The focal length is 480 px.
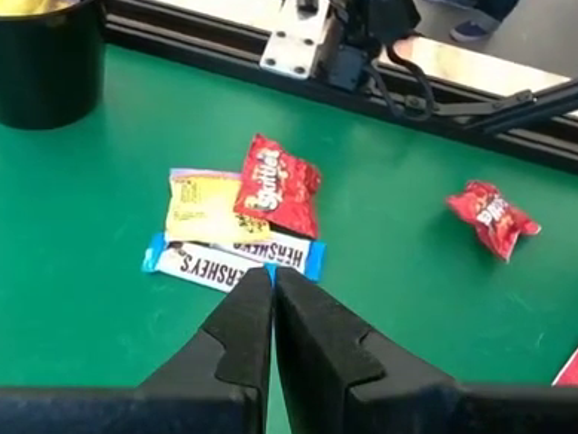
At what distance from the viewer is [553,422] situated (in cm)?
3.8

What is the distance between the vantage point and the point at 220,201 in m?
0.371

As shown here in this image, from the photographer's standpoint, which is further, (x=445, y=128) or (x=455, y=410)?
(x=445, y=128)

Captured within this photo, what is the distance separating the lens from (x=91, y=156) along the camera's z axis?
1.257ft

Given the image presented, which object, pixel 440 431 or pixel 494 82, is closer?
pixel 440 431

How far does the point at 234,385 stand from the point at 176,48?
0.473 meters

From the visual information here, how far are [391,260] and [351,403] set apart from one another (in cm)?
33.2

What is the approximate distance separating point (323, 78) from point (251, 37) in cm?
9.5

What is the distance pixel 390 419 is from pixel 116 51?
0.501 metres

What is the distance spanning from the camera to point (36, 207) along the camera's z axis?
34.3 cm

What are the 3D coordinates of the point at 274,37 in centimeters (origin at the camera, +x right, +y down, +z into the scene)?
(-1.7, -18.9, 50.6)

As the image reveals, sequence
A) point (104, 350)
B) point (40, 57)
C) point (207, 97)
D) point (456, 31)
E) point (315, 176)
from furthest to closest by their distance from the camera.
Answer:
point (456, 31) > point (207, 97) > point (315, 176) > point (40, 57) > point (104, 350)

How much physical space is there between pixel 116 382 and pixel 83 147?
0.202m

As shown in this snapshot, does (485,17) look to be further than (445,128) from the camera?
Yes

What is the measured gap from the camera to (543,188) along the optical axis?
18.65 inches

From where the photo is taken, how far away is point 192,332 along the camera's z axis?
31.3 cm

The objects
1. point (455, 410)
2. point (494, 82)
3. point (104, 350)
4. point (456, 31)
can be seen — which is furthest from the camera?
point (456, 31)

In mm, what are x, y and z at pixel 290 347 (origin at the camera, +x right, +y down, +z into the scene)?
(0, 23, 88)

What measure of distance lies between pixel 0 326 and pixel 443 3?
2677 millimetres

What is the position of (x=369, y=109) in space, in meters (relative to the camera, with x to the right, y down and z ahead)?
(0.077, -0.106, 0.483)

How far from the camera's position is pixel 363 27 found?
0.421 metres

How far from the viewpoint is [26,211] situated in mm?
338

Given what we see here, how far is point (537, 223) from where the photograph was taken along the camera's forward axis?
44.2cm
